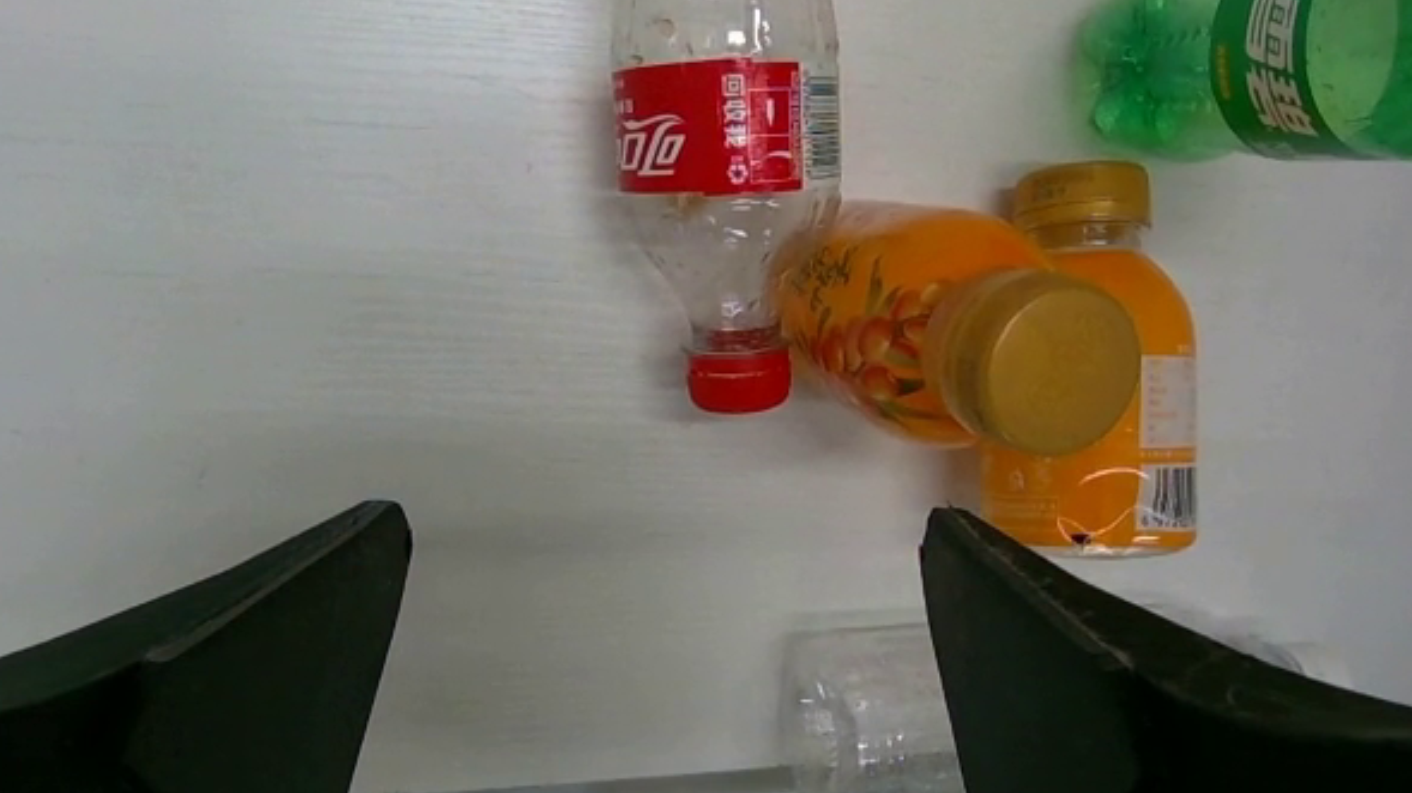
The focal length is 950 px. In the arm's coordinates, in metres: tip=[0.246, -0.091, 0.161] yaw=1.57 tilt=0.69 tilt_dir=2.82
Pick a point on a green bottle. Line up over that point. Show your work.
Green bottle: at (1322, 39)
Going straight down, the gripper lands at: (559, 365)
Offset right in the image ≈ 0.165 m
Offset up in the image ≈ 0.087 m
Image right, in the arm's axes = (cos(yaw), sin(yaw)) = (cos(1.57), sin(1.57)) = (0.001, 1.000)
Image up, in the arm's axes = (-sin(yaw), cos(yaw)) = (-1.000, 0.001)
Move = offset right × image right + offset up × image up = 0.165 × (0.001, 1.000) + 0.087 × (-1.000, 0.001) = (-0.087, 0.165) m
Target = tip + move = (0.246, -0.091) + (-0.087, 0.165) = (0.159, 0.074) m
Distance to move = √((-0.087)² + 0.165²) = 0.187 m
Lined up already (within 0.02 m)? 0.187 ≥ 0.02, so no
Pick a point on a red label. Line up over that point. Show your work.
Red label: at (703, 125)
Going straight down, the gripper lands at: (559, 365)
Offset right in the image ≈ 0.031 m
Offset up in the image ≈ 0.068 m
Image right, in the arm's axes = (cos(yaw), sin(yaw)) = (cos(1.57), sin(1.57)) = (0.001, 1.000)
Image up, in the arm's axes = (-sin(yaw), cos(yaw)) = (-1.000, 0.001)
Move = offset right × image right + offset up × image up = 0.031 × (0.001, 1.000) + 0.068 × (-1.000, 0.001) = (-0.068, 0.031) m
Target = tip + move = (0.246, -0.091) + (-0.068, 0.031) = (0.178, -0.060) m
Distance to move = √((-0.068)² + 0.031²) = 0.075 m
Lined up already (within 0.02 m)? 0.075 ≥ 0.02, so no
